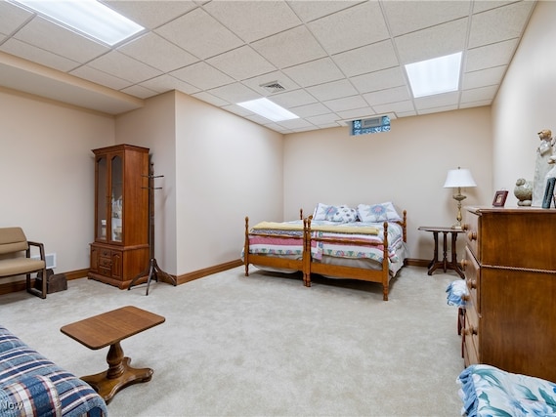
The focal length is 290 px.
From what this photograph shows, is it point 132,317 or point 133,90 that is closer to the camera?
point 132,317

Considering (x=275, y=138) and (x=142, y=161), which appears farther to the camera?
(x=275, y=138)

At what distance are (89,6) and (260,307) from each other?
10.2 feet

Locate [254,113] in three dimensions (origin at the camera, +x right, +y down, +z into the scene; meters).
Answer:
(-0.40, -1.64, 4.94)

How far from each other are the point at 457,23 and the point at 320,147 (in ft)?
11.9

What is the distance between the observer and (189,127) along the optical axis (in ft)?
13.7

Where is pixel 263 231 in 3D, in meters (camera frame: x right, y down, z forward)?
(-0.22, 0.35, 4.34)

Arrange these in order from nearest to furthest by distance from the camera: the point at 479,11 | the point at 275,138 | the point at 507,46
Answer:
the point at 479,11
the point at 507,46
the point at 275,138

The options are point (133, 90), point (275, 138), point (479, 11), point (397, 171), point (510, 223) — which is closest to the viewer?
point (510, 223)

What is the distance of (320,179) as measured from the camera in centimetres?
603

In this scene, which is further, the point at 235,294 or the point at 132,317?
the point at 235,294

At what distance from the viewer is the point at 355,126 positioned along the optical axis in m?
5.54

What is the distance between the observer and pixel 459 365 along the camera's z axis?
1.97m

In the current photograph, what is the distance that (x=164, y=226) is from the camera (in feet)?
13.7

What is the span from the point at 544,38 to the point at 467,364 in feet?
7.61

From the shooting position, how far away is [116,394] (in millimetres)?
1714

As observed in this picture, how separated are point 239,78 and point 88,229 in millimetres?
3322

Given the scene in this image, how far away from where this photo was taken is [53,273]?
395cm

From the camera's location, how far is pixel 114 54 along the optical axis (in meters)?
2.99

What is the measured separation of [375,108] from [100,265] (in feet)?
16.0

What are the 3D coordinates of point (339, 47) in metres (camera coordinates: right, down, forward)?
(0.61, -1.59, 2.82)

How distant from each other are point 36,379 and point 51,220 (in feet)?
13.5

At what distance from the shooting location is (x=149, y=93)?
162 inches
